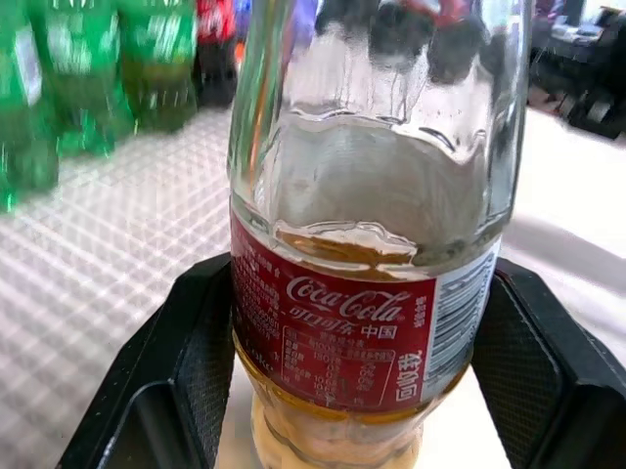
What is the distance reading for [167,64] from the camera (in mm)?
288

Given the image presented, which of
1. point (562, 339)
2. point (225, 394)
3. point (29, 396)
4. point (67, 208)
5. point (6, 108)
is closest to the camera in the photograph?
point (562, 339)

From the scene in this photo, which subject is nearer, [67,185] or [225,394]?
[225,394]

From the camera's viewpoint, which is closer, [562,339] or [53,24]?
[562,339]

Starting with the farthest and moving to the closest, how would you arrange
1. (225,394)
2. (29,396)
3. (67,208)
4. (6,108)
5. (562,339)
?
(67,208)
(6,108)
(29,396)
(225,394)
(562,339)

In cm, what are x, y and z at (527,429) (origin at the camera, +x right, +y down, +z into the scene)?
(3.6, 3.3, 6.4)

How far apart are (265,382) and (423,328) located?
0.033 m

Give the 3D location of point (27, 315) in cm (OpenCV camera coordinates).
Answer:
(-13.8, 3.9, 18.4)

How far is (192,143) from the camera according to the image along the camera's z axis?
330 millimetres

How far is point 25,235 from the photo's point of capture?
221mm

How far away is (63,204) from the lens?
24.4 centimetres

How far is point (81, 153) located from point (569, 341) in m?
0.315

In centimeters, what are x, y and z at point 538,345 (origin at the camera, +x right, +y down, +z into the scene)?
(3.6, 1.8, 6.2)

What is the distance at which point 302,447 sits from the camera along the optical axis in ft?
0.281

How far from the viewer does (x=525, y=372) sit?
0.065 m

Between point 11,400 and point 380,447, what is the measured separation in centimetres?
15.6

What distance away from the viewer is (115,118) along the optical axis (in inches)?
10.97

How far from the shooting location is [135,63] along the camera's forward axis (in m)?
0.283

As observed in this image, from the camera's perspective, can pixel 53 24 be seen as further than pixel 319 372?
Yes

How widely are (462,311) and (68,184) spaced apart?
278 millimetres

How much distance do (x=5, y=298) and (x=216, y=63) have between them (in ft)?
0.819

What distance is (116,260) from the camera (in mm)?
219

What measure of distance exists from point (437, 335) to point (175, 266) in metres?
0.188
